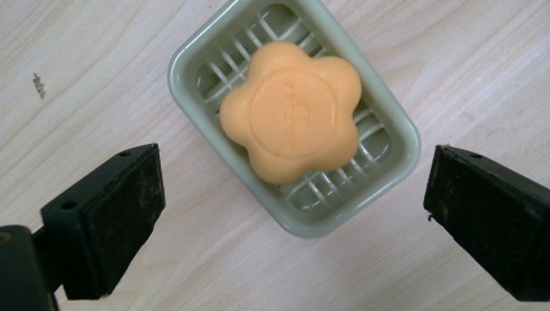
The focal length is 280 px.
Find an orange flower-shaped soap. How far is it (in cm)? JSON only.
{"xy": [287, 112], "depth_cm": 11.9}
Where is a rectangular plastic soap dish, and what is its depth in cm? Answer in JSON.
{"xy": [311, 204], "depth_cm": 15.9}
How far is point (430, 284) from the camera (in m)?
0.183
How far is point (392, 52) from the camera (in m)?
0.161
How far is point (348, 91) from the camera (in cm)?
12.0
